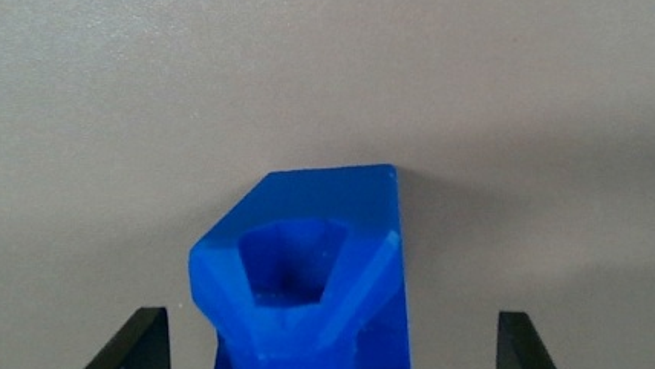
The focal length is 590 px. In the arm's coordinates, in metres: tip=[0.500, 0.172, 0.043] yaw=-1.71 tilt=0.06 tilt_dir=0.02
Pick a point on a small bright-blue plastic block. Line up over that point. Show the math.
Small bright-blue plastic block: pixel (308, 305)
Spot straight below the gripper: (343, 312)
Error right in the picture ~ -0.003 m
Error up in the picture ~ 0.017 m
Picture right, in the arm's axes = (cos(yaw), sin(yaw)) = (cos(-1.71), sin(-1.71)) = (-0.139, -0.990)
Picture up, in the arm's axes = (-sin(yaw), cos(yaw)) = (0.990, -0.139)
Move = error right * picture right + error up * picture up = -0.003 * (-0.139, -0.990) + 0.017 * (0.990, -0.139) = (0.017, 0.001) m
New position = tip + move = (0.500, 0.172) + (0.017, 0.001) = (0.517, 0.173) m
Distance to move = sqrt(0.017**2 + 0.001**2) = 0.017 m
Lined up already (within 0.02 m)? 0.017 < 0.02, so yes
